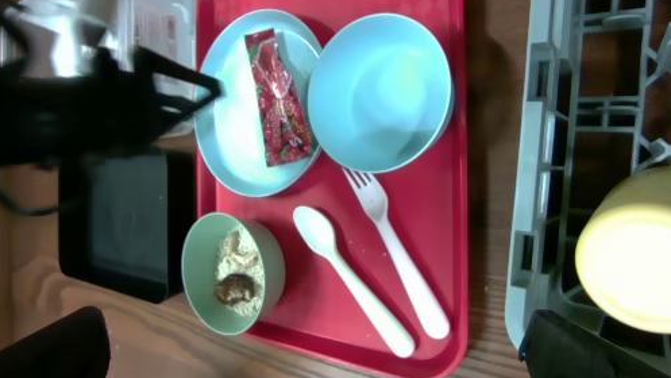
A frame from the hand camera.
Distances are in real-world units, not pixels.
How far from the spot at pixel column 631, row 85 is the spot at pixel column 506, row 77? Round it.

around 8 centimetres

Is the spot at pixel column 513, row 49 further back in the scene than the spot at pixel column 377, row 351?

no

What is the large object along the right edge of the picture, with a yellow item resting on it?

It is a grey plastic rack that looks like a dish rack.

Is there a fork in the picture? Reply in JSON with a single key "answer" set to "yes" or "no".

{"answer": "yes"}

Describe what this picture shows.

A wrist or gripper camera looks down on a wooden surface where a red tray holds light-coloured dishes, a patterned packet and pale cutlery, with a dish rack on the right and a black container on the left.

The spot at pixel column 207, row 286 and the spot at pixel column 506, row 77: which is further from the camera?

the spot at pixel column 207, row 286

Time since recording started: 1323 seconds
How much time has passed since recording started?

1323 seconds

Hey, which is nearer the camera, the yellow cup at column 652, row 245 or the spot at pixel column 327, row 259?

the yellow cup at column 652, row 245

